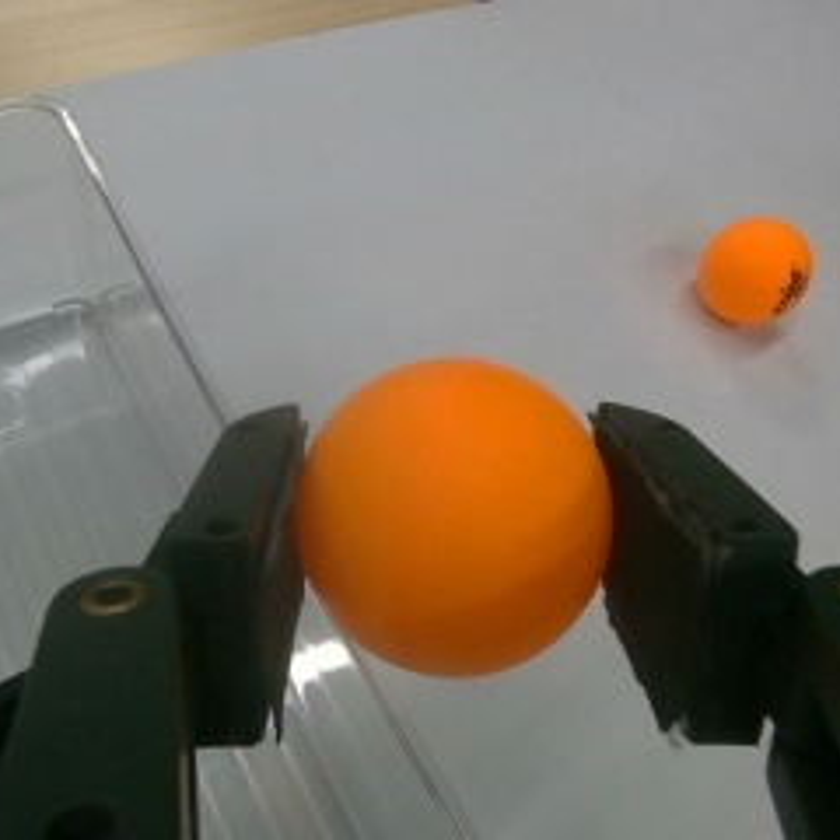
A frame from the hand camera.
Question: Judging by the image, how wide do you think the orange table tennis ball @ (x=453, y=495) is? Measure in centimetres.
Answer: About 3.4 cm

